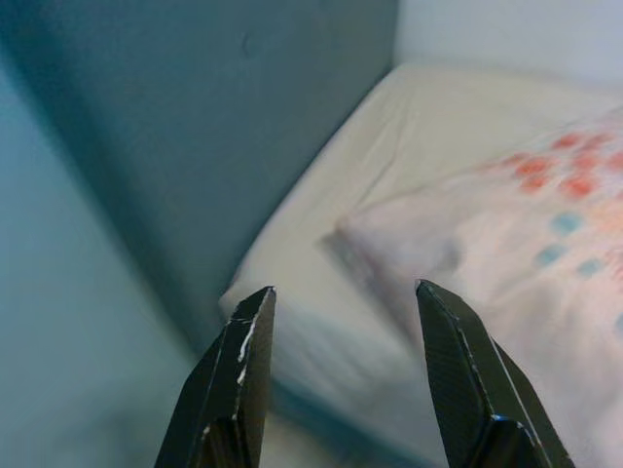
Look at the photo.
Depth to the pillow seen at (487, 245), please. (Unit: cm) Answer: Approx. 39.3 centimetres.
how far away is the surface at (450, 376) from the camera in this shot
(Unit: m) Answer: Approx. 0.086 metres.
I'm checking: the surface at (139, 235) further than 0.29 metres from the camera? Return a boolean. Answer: True
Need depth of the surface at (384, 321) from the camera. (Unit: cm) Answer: Approx. 44.5 centimetres.
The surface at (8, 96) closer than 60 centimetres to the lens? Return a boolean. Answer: True
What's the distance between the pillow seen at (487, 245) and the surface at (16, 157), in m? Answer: Approx. 0.446 metres.
